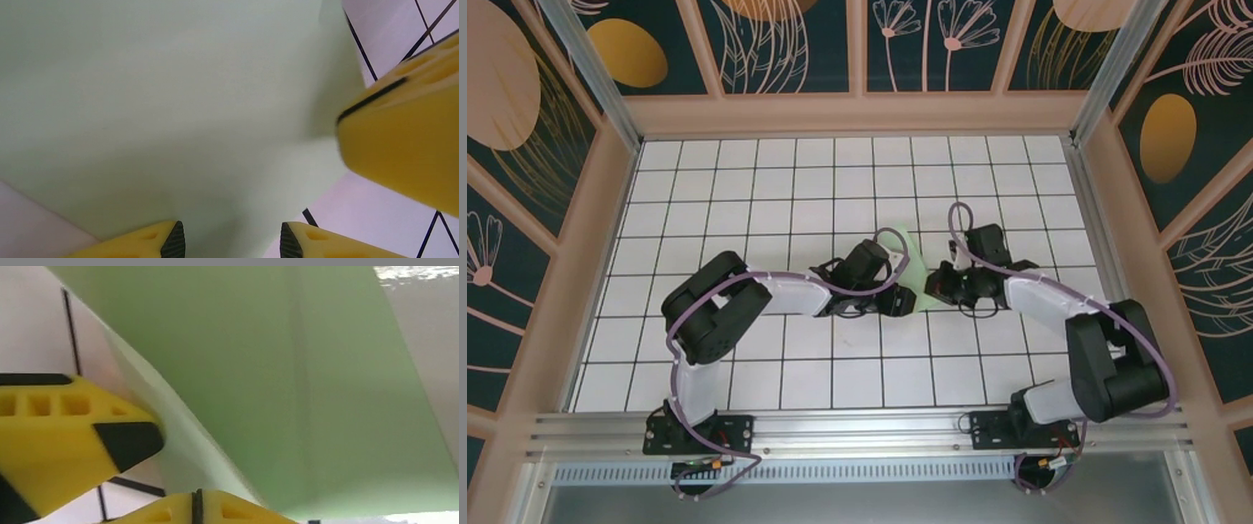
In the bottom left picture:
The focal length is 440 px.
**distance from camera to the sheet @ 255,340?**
12.5 cm

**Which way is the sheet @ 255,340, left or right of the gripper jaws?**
right

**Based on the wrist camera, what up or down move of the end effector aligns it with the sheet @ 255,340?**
up 2.0 cm

